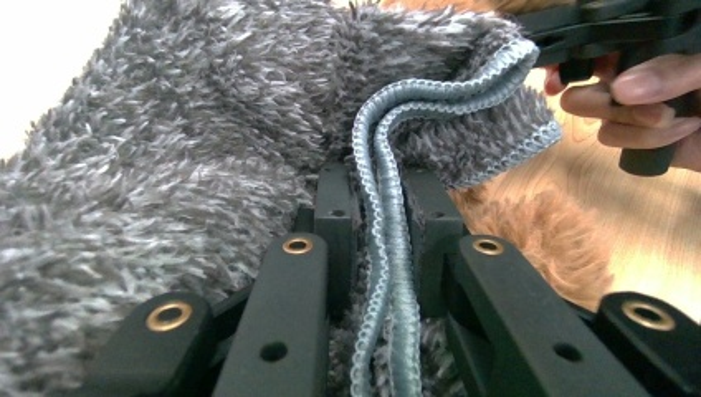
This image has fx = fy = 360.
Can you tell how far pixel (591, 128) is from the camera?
11.5 inches

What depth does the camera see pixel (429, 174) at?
4.1 inches

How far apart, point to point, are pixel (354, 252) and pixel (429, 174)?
1.3 inches

